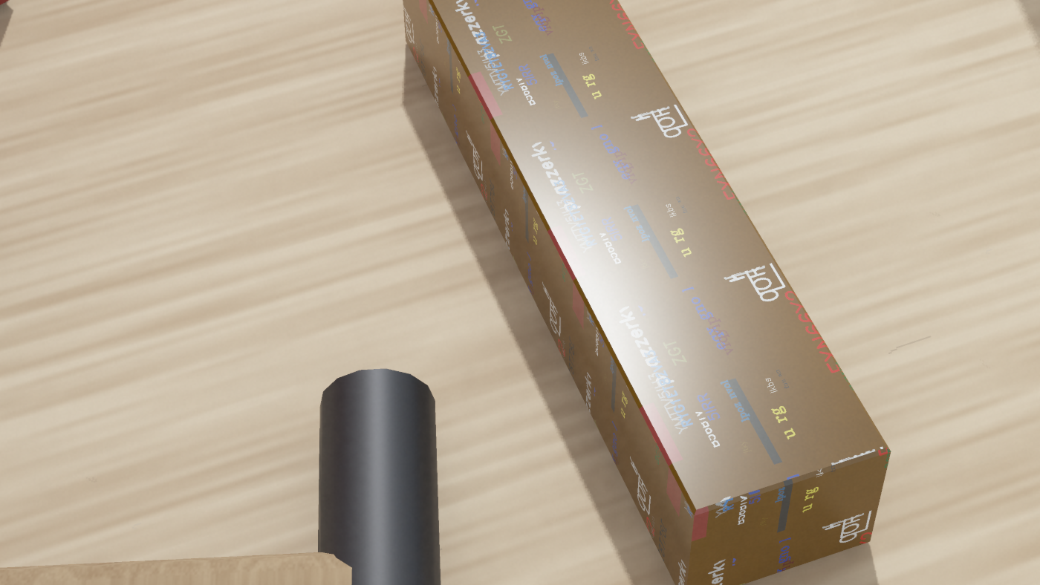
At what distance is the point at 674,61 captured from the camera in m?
0.562

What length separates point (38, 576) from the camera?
42.8 centimetres

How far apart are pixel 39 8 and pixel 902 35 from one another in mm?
247

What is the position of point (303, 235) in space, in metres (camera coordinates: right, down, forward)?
(-0.056, -0.015, 0.522)

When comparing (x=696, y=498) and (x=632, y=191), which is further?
(x=632, y=191)

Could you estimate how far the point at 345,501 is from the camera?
439mm

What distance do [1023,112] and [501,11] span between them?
0.147 meters

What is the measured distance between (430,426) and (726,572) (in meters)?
0.075

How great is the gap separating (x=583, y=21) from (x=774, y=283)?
98 millimetres

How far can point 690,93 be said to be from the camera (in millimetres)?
554

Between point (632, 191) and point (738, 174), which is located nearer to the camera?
point (632, 191)

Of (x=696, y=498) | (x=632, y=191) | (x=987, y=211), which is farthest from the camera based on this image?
(x=987, y=211)

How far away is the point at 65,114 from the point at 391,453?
16.6 cm

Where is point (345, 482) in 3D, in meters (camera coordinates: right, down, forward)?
(-0.039, 0.042, 0.442)

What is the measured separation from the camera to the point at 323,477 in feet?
1.475

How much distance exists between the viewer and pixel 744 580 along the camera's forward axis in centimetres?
45.1

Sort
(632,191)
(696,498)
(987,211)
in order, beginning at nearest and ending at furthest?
(696,498)
(632,191)
(987,211)

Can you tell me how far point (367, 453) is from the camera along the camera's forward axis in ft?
1.460

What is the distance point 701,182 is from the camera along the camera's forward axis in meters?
0.482

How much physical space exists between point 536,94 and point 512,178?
0.95 inches

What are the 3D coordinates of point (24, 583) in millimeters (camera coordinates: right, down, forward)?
(-105, 62, 426)

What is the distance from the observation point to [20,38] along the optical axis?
57.0 centimetres

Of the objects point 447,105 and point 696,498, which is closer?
point 696,498
